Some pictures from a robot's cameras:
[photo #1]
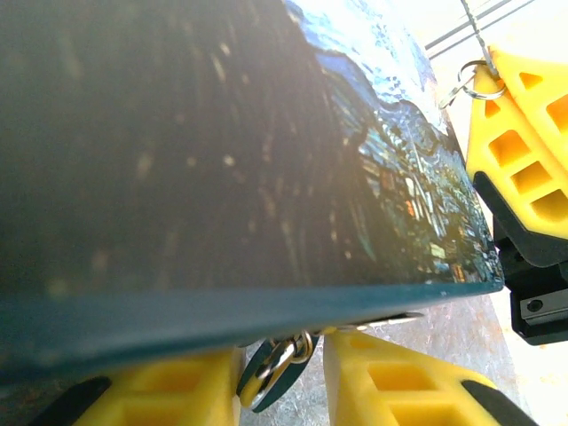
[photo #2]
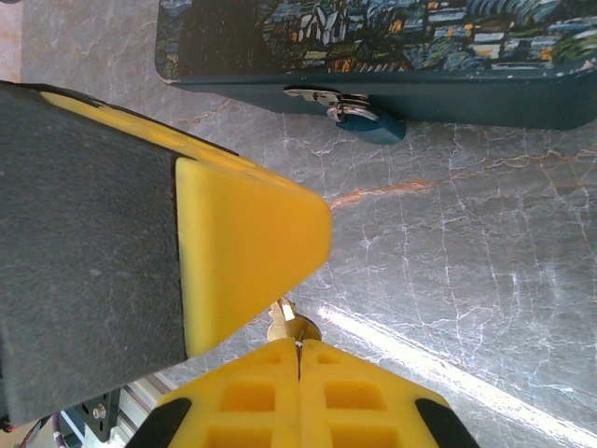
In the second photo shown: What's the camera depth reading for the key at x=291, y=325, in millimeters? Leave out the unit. 95
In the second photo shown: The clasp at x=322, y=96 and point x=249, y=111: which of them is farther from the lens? point x=249, y=111
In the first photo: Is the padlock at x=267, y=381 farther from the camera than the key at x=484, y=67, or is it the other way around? key
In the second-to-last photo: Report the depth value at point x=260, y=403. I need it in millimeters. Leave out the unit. 89
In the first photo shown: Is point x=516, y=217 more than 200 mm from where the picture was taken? No.
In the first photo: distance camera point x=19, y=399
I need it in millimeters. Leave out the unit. 68
